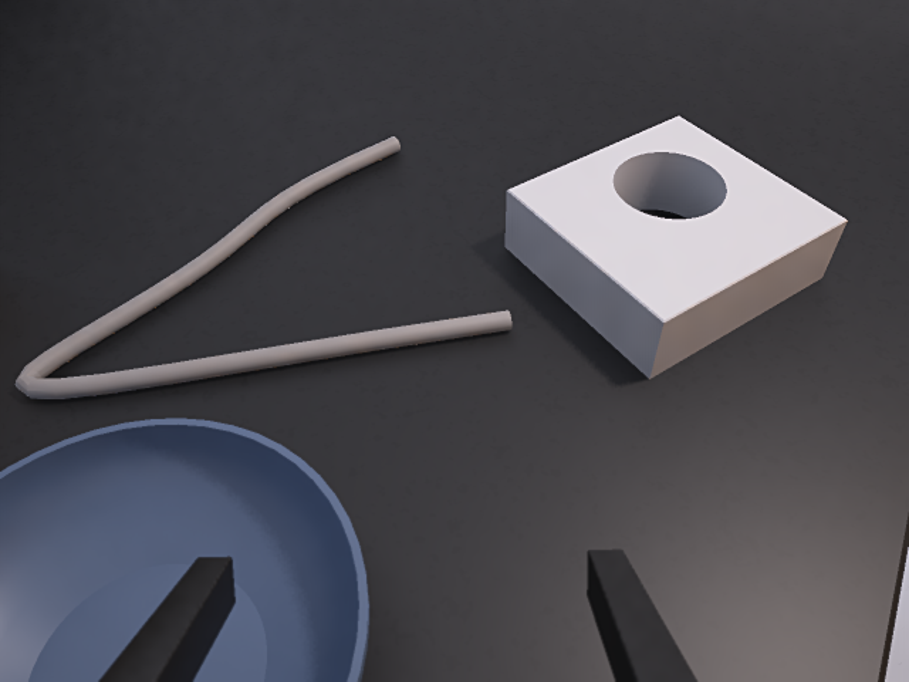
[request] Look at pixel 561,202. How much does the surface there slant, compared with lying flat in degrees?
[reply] 0
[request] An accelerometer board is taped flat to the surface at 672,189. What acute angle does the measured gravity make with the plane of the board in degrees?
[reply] 0
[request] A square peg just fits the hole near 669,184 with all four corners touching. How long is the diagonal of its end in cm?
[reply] 4
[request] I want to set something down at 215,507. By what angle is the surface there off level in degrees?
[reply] 32
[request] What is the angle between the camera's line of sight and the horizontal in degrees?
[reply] 48
